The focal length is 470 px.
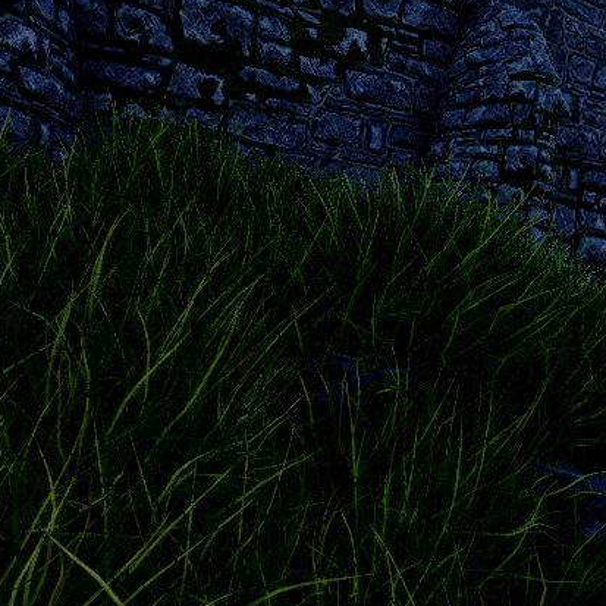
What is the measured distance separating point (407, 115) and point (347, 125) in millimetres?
1228

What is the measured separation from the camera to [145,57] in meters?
6.54

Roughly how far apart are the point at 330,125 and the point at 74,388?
7.06 metres

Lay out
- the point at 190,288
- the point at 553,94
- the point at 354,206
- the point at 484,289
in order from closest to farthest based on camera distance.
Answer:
the point at 190,288 → the point at 484,289 → the point at 354,206 → the point at 553,94

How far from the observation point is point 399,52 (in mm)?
7794

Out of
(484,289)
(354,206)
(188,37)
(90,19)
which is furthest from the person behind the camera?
(188,37)

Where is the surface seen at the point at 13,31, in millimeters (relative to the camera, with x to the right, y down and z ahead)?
(-3186, -3024, 5031)

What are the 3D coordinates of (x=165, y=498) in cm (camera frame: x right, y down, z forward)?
(-40, 56, 148)

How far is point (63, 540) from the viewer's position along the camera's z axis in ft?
5.44

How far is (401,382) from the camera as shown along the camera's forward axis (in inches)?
101

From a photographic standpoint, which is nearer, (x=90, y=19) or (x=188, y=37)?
(x=90, y=19)

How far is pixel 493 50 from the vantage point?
7.53 m

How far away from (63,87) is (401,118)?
17.5ft

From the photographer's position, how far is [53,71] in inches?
221

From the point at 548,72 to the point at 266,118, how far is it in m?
4.84

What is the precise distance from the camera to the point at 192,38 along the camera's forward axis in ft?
21.9

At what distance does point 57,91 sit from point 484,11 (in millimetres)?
7353

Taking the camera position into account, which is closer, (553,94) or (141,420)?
(141,420)

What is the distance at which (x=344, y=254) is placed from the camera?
2.73 m

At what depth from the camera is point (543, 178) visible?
299 inches

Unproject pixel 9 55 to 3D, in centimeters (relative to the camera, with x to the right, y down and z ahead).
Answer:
(-321, -274, 502)

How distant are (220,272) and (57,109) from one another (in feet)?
15.2

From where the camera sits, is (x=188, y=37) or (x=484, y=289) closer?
(x=484, y=289)
